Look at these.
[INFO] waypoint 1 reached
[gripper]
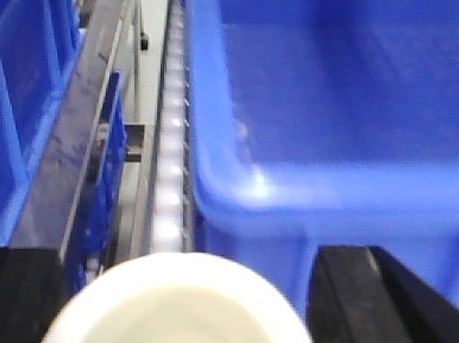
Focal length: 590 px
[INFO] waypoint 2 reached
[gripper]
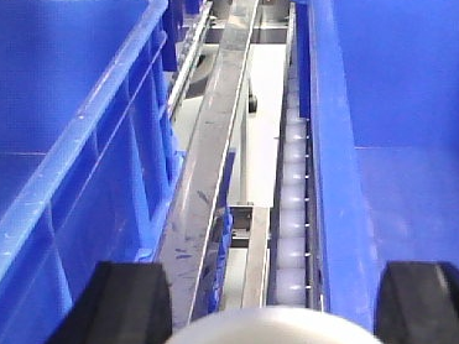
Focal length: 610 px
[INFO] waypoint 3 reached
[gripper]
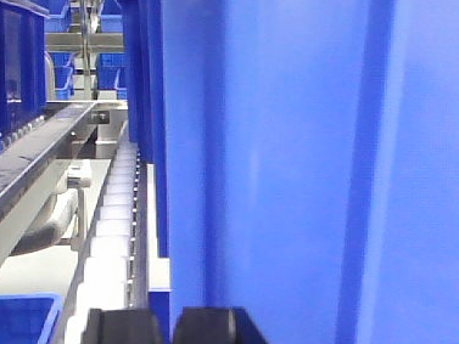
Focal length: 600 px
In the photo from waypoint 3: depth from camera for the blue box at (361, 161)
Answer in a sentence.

The scene depth at the blue box at (361, 161) is 7 in.

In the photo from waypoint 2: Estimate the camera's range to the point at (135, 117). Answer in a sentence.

From where the picture was taken, the point at (135, 117) is about 17 in away.

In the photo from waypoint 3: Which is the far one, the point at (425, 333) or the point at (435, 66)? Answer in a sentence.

Of the point at (425, 333) and the point at (435, 66), the one sitting further away is the point at (425, 333).

